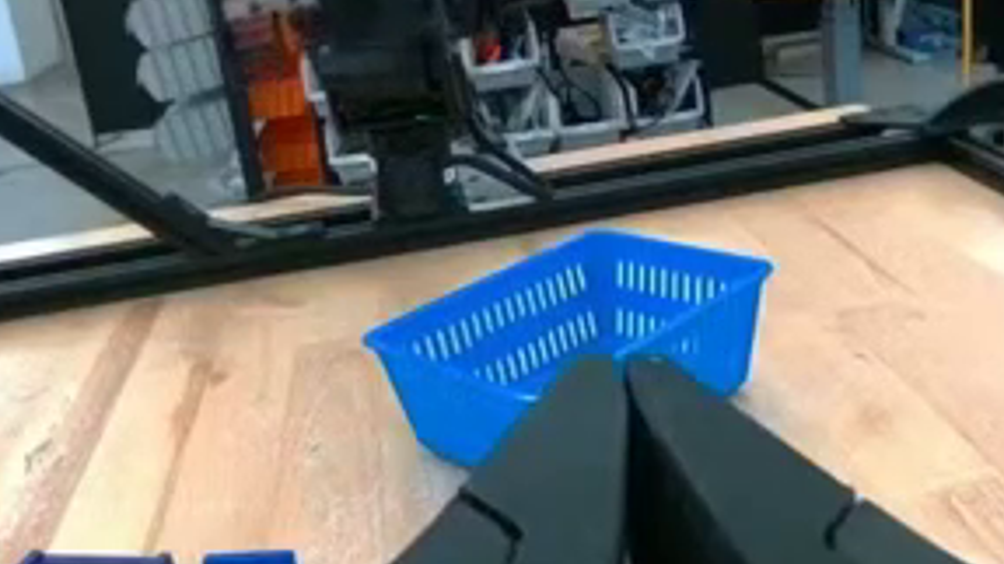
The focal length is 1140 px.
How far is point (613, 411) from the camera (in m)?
0.09
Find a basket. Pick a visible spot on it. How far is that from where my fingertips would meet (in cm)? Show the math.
Where the fingertips would meet: pixel (617, 400), depth ≈ 10.9 cm
Basket: pixel (620, 292), depth ≈ 56.2 cm
Forward = object depth - fingertip depth = 56.2 - 10.9 = 45.3 cm
Right of the fingertips ≈ 4.6 cm
Down from the fingertips ≈ 2.4 cm
Straight-line distance = √(forward² + right² + down²) = √(45.3² + 4.6² + 2.4²) = 45.6 cm
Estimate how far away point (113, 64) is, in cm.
363.1
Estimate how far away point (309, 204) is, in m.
0.82
